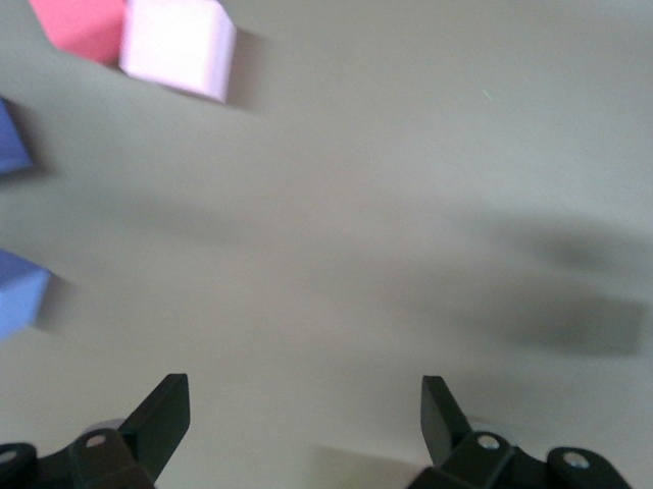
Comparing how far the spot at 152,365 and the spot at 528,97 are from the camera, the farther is the spot at 152,365.
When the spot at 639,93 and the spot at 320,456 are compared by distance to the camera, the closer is the spot at 639,93.
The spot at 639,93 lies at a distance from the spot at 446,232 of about 21 centimeters.
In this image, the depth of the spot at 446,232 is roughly 38 centimeters.
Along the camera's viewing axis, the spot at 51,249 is 38 centimeters out.
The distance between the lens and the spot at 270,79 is 34 centimeters.
